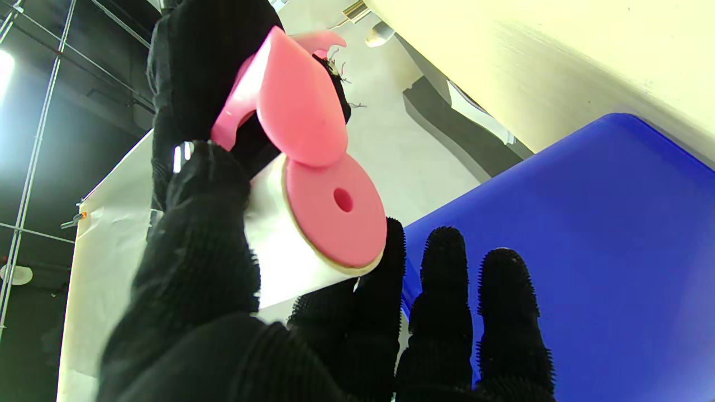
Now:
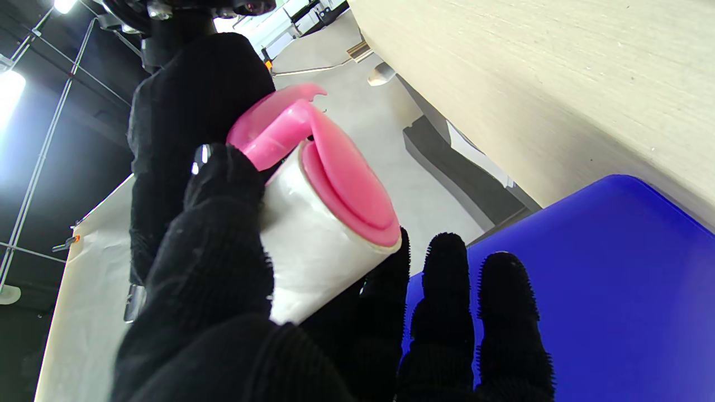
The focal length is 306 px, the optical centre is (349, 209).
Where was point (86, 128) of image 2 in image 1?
[79, 108]
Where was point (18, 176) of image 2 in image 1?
[17, 158]
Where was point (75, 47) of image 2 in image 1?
[59, 23]
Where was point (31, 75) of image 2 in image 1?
[18, 54]
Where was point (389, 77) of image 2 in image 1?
[387, 37]
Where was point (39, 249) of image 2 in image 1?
[46, 231]
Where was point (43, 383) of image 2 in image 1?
[66, 353]
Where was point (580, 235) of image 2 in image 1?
[576, 172]
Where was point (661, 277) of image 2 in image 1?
[651, 205]
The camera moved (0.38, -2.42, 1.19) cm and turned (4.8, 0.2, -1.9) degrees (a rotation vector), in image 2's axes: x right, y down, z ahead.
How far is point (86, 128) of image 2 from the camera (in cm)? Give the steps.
In image 1: (79, 108)
Lens distortion: small
With the camera's turn undone = (79, 108) rotated by (-4.8, -0.2, 1.9) degrees = (87, 127)
Parallax in x = 87 - 86 = 1 px, too small to triangulate
Depth by eye ≈ 324.3 cm
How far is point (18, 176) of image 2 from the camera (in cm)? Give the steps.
In image 1: (17, 158)
Lens distortion: too large to triangulate
Depth by eye ≈ 234.9 cm
